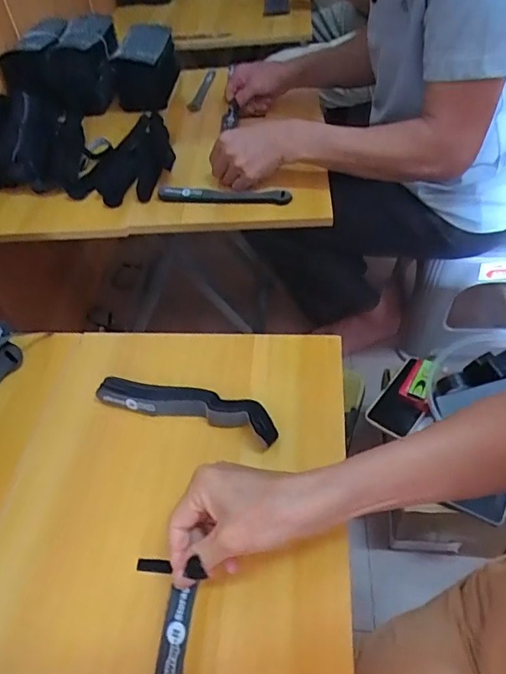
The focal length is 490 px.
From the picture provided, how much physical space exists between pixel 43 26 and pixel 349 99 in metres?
0.740

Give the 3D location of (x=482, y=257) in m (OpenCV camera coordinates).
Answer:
(0.421, -0.147, 0.892)

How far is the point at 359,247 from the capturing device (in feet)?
3.058

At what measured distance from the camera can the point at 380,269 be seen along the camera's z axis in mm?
1104

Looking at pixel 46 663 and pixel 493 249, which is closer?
pixel 46 663

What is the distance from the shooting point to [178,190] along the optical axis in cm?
73.0

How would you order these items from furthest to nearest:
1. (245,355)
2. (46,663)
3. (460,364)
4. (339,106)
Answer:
(339,106) > (460,364) > (245,355) > (46,663)

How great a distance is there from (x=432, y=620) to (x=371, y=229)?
611mm

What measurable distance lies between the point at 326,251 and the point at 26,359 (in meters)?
0.619

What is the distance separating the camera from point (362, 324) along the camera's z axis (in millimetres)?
1163

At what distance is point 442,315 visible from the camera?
3.739ft

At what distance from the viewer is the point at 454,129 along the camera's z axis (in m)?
0.610

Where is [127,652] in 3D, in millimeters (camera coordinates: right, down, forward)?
(-99, 248, 380)

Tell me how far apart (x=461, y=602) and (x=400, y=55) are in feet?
2.187

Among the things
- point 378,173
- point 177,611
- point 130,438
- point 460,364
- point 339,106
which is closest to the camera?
point 177,611

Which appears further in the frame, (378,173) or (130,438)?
(378,173)

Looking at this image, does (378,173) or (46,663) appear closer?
(46,663)

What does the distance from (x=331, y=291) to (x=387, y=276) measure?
0.144m

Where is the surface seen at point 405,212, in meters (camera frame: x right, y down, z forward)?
(0.249, -0.203, 0.797)

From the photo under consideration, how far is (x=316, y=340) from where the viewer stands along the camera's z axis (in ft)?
1.753

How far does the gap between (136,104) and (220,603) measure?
91.9 centimetres

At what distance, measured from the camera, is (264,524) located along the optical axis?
0.313 metres

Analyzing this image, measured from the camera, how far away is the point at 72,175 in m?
0.773
